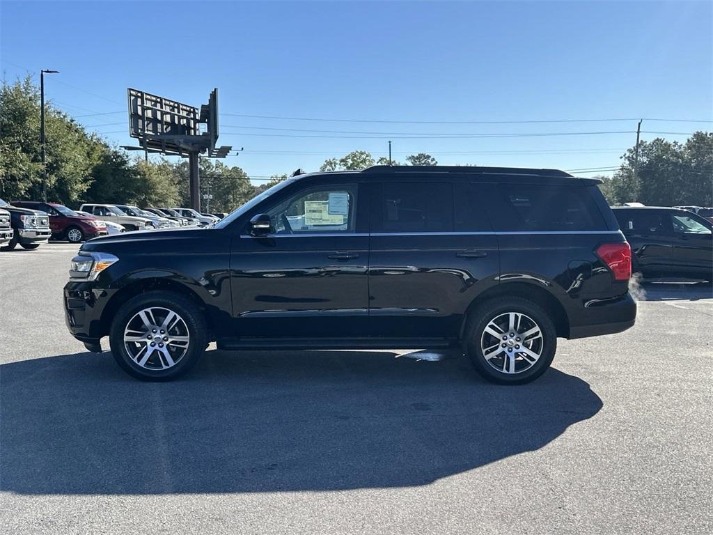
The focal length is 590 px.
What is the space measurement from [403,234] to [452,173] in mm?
813

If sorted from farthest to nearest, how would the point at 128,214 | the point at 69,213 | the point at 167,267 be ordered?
the point at 128,214
the point at 69,213
the point at 167,267

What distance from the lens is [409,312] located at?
540 cm

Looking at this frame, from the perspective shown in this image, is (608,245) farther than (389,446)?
Yes

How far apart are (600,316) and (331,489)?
3.33 meters

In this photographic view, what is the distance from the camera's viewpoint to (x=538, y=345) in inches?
215

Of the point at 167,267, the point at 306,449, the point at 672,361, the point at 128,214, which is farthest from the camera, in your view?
the point at 128,214

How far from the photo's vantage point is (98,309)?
17.7 feet

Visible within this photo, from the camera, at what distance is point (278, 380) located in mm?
5637

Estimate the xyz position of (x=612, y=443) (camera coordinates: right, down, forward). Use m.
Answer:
(1.80, 1.24, 4.14)

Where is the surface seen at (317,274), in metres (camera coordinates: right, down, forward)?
(-0.36, 0.07, 5.31)

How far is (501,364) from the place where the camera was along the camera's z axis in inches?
216

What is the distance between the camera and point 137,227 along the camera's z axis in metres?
27.7

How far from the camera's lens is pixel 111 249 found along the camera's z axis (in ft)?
17.6

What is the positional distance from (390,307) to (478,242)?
101 cm

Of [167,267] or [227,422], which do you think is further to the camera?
[167,267]

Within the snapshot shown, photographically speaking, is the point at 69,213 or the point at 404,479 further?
the point at 69,213

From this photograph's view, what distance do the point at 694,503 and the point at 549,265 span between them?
253cm

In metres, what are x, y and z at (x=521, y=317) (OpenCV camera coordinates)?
(1.53, 0.46, 5.46)

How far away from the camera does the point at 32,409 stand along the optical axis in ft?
15.5

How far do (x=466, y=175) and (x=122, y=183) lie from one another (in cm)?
4817

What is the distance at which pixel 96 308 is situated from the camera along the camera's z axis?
5.40 m

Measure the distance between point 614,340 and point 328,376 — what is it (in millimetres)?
3926
